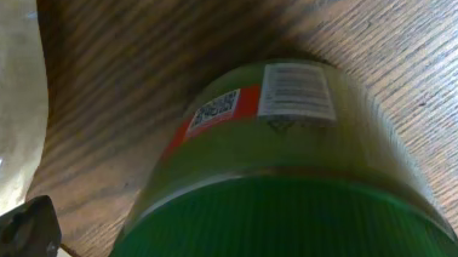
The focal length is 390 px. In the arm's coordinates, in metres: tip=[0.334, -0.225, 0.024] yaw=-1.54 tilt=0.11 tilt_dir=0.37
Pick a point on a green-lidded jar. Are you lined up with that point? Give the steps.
Green-lidded jar: at (285, 206)
Where the gripper would land: (270, 147)
Gap right in the image ≈ 0.004 m
Gap up in the image ≈ 0.030 m, after correcting for the viewing angle (in raw pixels, the point is below the landing spot)
Image right, in the arm's axes = (cos(yaw), sin(yaw)) = (cos(-1.54), sin(-1.54)) = (0.031, -1.000)
Image up, in the arm's axes = (-sin(yaw), cos(yaw)) = (1.000, 0.031)
Move = gap right × image right + gap up × image up = 0.004 × (0.031, -1.000) + 0.030 × (1.000, 0.031) = (0.030, -0.003) m
Target = tip + move = (0.334, -0.225) + (0.030, -0.003) = (0.364, -0.228) m
Distance to move = √(0.030² + (-0.003)²) = 0.030 m
Lined up (within 0.02 m)? 0.030 ≥ 0.02, so no
